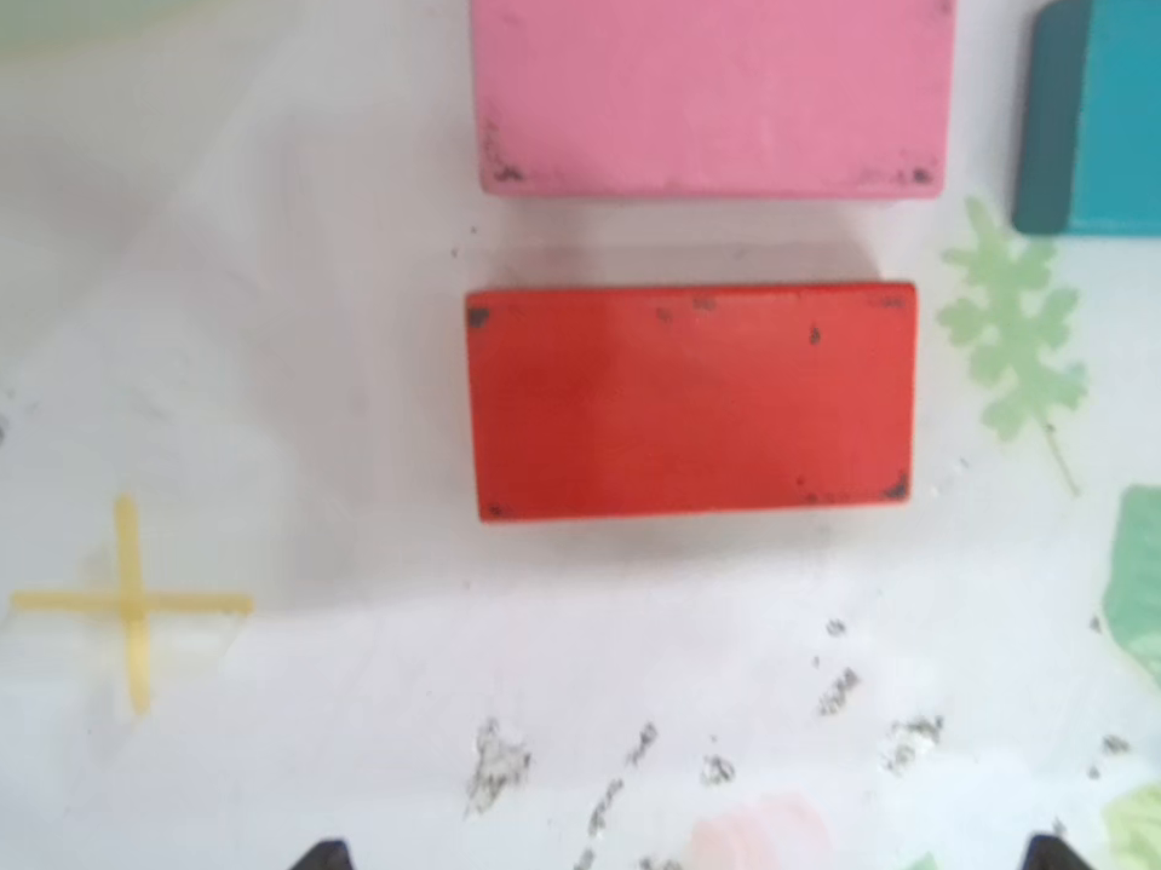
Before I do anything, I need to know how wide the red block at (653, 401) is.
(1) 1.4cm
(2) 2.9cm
(2)

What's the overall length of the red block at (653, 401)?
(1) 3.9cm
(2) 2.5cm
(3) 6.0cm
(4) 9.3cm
(3)

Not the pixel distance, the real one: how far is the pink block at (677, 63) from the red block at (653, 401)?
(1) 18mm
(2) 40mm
(2)

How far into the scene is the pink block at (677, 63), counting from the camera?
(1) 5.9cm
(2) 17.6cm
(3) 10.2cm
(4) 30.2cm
(3)

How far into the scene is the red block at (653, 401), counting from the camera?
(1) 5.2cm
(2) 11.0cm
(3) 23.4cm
(2)

